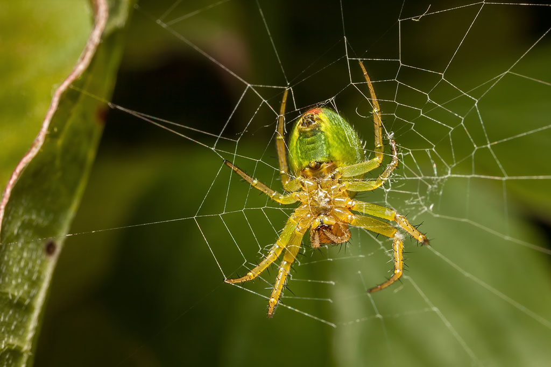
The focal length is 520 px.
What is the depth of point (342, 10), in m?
0.031
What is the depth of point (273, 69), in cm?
3.2
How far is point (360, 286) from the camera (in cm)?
2.9
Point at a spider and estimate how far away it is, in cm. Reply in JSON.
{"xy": [327, 190], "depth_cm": 2.7}
